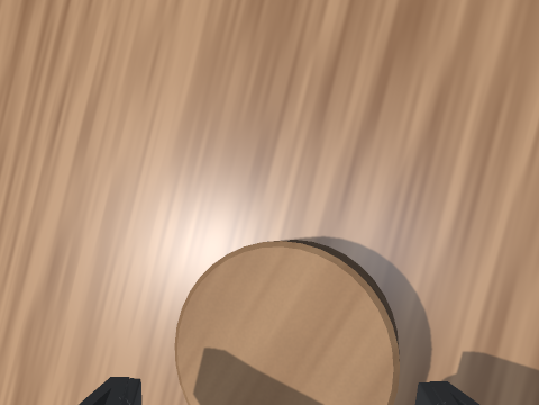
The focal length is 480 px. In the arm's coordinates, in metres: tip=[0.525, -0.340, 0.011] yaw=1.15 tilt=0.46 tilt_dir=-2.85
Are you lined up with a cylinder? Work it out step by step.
Cylinder: pixel (286, 331)
Where the gripper would land: (291, 384)
Gap right in the picture ≈ -0.001 m
Gap up in the picture ≈ 0.013 m
Picture right, in the arm's axes = (cos(yaw), sin(yaw)) = (cos(1.15), sin(1.15)) = (0.408, 0.913)
Picture up, in the arm's axes = (-sin(yaw), cos(yaw)) = (-0.913, 0.408)
Move = gap right * picture right + gap up * picture up = -0.001 * (0.408, 0.913) + 0.013 * (-0.913, 0.408) = (-0.012, 0.004) m
New position = tip + move = (0.525, -0.340) + (-0.012, 0.004) = (0.513, -0.336) m
Distance to move = sqrt((-0.012)^2 + 0.004^2) = 0.013 m
Lined up (within 0.02 m)? 0.013 < 0.02, so yes
